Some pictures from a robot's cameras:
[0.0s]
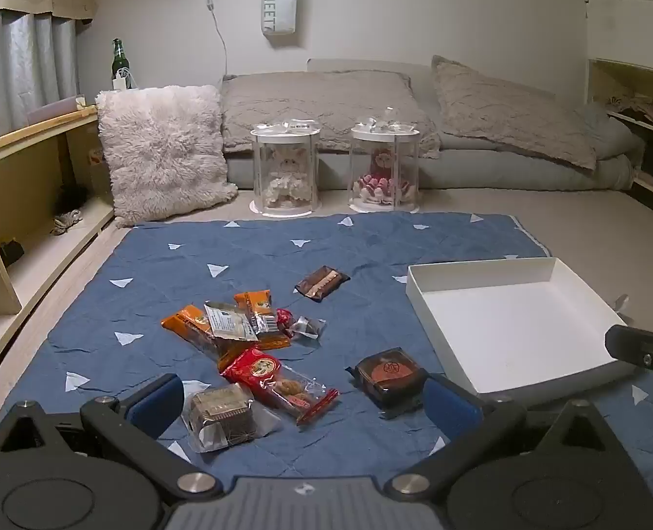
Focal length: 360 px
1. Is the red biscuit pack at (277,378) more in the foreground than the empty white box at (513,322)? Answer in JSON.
{"value": true}
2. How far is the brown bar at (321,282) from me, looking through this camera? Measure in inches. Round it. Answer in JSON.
{"value_in": 24}
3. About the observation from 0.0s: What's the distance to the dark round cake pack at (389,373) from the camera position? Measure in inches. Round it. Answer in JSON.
{"value_in": 16}
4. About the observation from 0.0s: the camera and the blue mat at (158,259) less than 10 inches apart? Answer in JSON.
{"value": false}
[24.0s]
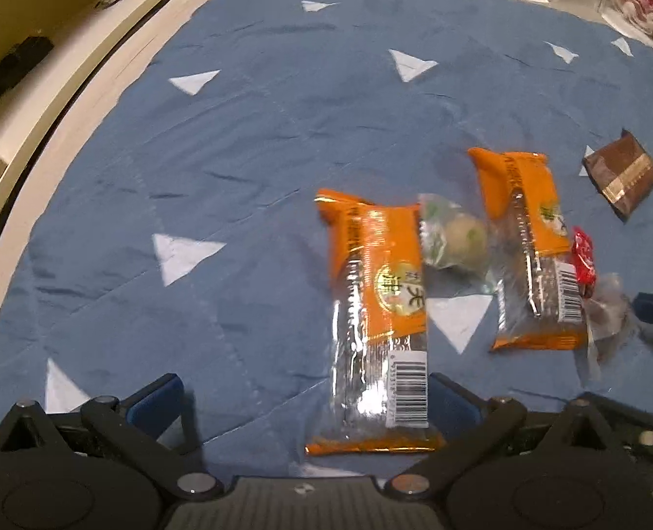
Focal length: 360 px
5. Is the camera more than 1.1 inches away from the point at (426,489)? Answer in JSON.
{"value": true}
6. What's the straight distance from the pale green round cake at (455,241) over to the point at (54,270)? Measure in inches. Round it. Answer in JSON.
{"value_in": 9}
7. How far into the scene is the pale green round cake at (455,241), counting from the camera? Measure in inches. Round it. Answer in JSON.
{"value_in": 7}
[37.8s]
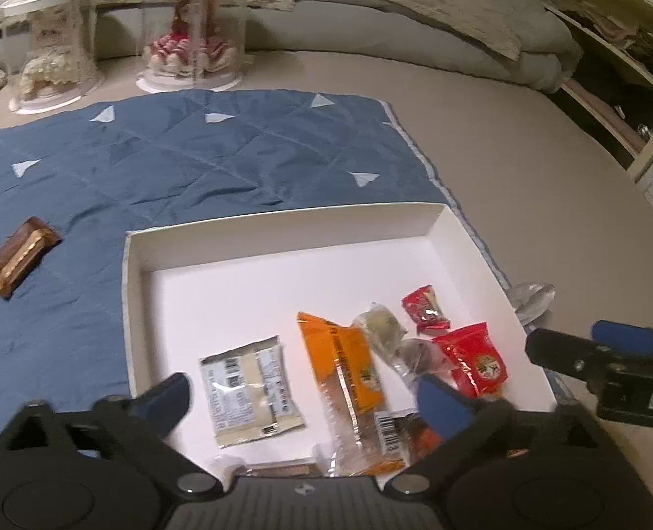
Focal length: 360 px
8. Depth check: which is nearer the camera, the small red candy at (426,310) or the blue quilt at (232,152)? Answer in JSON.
{"value": "small red candy"}
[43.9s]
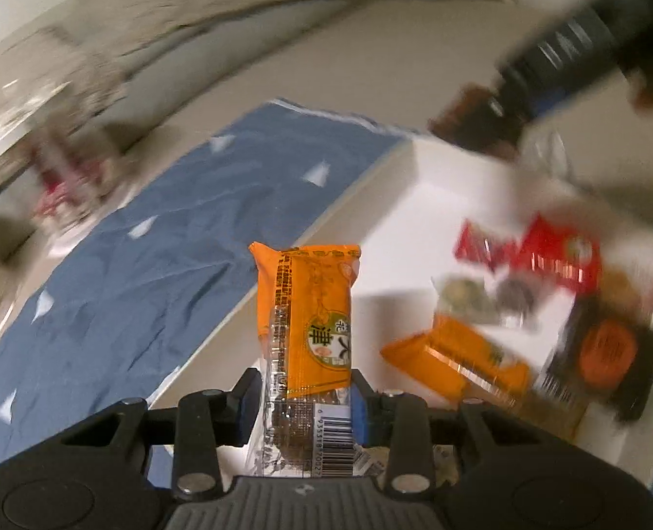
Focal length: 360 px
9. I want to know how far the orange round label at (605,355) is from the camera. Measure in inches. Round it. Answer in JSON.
{"value_in": 7}
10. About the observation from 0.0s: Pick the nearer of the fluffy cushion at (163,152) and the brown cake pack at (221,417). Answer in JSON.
{"value": "brown cake pack"}
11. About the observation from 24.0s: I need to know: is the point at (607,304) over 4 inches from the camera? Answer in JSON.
{"value": true}
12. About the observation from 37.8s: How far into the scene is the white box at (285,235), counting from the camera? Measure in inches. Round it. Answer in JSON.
{"value_in": 13}
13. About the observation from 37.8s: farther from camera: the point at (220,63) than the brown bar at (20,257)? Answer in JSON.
{"value": true}
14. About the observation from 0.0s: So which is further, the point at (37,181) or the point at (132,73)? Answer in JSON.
{"value": "point at (132,73)"}
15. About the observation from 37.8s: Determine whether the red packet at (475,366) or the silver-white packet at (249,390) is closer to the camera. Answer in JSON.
{"value": "silver-white packet"}
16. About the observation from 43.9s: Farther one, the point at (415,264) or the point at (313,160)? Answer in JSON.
{"value": "point at (313,160)"}
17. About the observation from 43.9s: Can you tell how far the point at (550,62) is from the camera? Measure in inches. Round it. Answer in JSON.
{"value_in": 4}
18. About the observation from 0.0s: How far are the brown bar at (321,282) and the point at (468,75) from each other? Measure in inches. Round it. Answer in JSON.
{"value_in": 47}
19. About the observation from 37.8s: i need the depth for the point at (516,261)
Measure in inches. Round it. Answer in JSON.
{"value_in": 18}
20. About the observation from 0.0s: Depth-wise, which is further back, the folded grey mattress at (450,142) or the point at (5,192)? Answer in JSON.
{"value": "folded grey mattress at (450,142)"}
